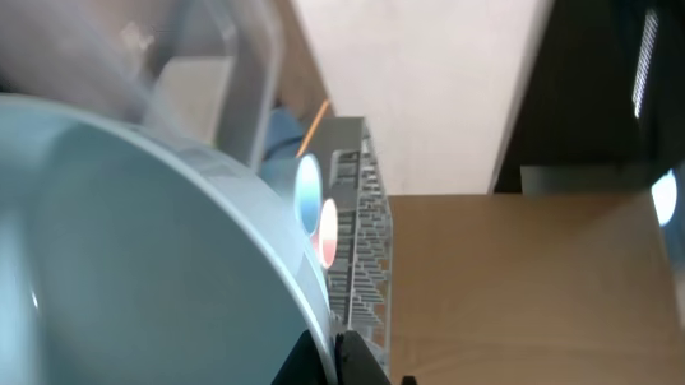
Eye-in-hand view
- Need depth of point (x=563, y=278) from the camera.
- 108.7 cm
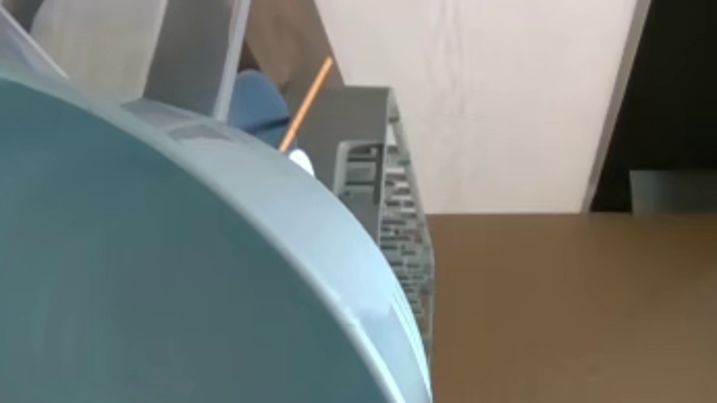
- Need depth of point (x=609, y=233) from the camera.
- 119.4 cm
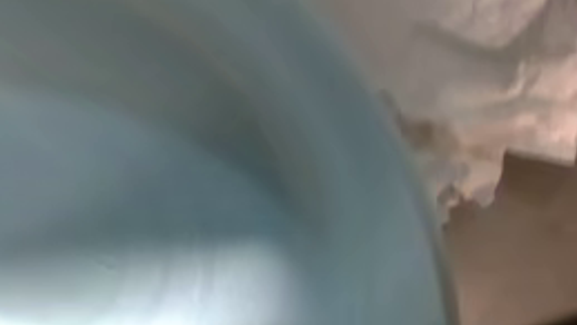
- Need depth of point (x=419, y=87) from the camera.
- 10.7 cm
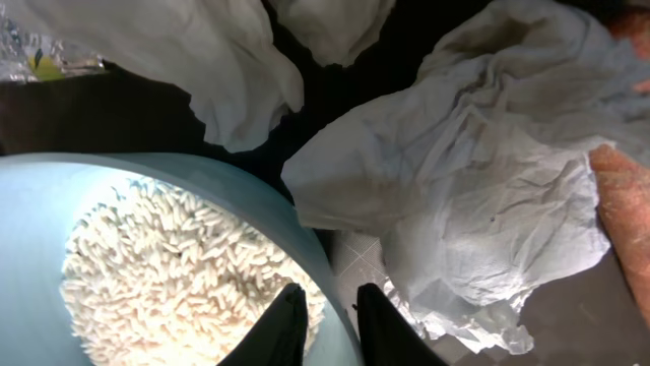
- Need depth of point (x=192, y=53) from the camera.
- 6.4 cm
